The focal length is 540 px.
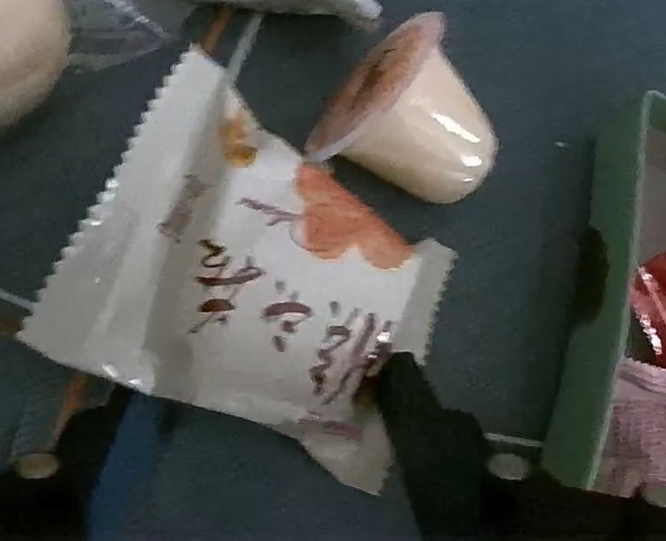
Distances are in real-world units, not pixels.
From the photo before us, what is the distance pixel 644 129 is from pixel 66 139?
0.559 feet

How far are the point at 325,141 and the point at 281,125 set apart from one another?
18 millimetres

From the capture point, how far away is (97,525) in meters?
0.069

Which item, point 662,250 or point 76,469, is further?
point 662,250

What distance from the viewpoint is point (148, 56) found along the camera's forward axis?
136 millimetres

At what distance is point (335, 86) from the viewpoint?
0.145 m

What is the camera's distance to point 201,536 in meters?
0.113

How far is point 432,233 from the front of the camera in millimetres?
141

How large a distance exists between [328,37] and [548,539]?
0.140 m

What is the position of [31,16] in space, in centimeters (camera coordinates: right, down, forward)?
(-6.3, -5.4, 9.2)

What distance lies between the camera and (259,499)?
0.117 meters

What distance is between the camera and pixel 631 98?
17.1 cm

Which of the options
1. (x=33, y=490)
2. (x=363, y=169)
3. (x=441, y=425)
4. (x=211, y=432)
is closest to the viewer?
(x=33, y=490)

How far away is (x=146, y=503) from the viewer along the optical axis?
0.111 m

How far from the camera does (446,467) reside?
8.4 centimetres

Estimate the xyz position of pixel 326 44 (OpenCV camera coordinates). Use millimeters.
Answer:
(-1, -66, 148)

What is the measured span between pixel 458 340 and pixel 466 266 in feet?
0.065

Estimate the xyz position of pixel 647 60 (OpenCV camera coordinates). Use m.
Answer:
(0.131, -0.080, 0.179)

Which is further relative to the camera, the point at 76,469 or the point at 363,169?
the point at 363,169

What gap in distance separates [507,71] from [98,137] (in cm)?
12.7

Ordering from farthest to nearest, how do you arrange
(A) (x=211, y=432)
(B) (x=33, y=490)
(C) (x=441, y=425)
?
1. (A) (x=211, y=432)
2. (C) (x=441, y=425)
3. (B) (x=33, y=490)
